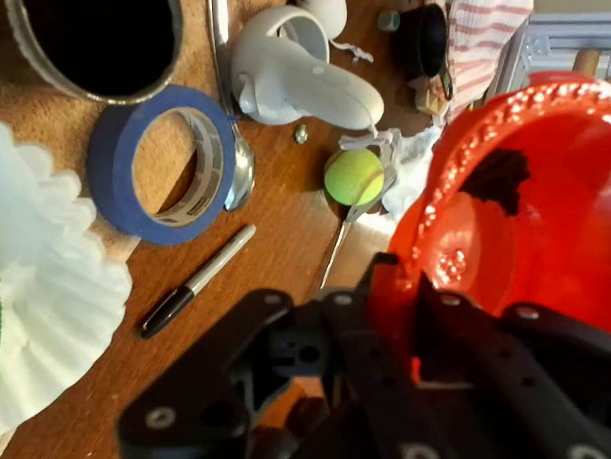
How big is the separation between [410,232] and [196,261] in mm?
272

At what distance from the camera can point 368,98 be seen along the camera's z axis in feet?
1.036

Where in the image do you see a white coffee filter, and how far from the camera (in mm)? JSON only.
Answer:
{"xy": [62, 280], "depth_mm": 262}

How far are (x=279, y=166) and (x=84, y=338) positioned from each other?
237mm

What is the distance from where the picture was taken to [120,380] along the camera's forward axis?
34.8 centimetres

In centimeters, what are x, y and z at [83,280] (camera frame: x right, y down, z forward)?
(-12.3, 2.8, 25.7)

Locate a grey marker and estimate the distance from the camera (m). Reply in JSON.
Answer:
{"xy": [201, 280], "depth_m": 0.380}

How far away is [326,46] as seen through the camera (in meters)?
0.393

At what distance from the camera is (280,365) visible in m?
0.120

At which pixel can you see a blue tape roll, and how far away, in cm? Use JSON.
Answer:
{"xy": [112, 171], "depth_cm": 27.0}

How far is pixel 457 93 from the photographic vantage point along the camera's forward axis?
0.722 meters

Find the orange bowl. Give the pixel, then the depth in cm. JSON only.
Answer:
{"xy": [593, 235], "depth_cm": 18.7}

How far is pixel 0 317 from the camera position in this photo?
23.3 cm

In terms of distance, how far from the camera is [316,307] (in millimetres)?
131

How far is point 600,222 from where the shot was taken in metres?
0.184

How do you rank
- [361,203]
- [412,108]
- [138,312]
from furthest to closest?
[412,108], [361,203], [138,312]

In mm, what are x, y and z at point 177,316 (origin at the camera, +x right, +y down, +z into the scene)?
(-104, 71, 381)

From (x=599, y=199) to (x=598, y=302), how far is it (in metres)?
0.042

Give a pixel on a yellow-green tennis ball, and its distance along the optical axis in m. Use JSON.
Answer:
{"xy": [354, 176], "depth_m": 0.482}

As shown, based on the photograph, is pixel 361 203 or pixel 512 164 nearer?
pixel 512 164

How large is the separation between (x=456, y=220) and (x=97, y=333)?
0.676 feet
